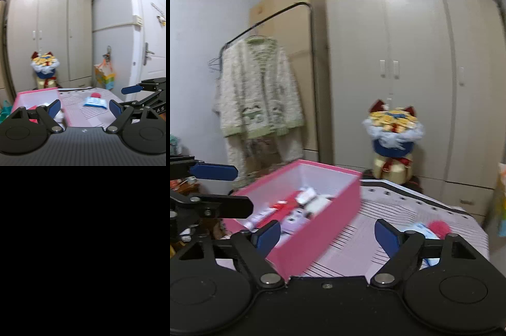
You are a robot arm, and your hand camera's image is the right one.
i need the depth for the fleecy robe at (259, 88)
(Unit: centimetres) 102.0 centimetres.
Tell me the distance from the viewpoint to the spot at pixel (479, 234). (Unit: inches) 15.5 inches.
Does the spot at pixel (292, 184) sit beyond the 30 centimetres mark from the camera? Yes.
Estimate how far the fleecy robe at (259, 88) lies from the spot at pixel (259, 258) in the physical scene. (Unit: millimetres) 1171 millimetres.
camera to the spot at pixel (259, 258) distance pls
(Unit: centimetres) 6.5 centimetres.
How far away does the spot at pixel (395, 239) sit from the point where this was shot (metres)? 0.097 metres.
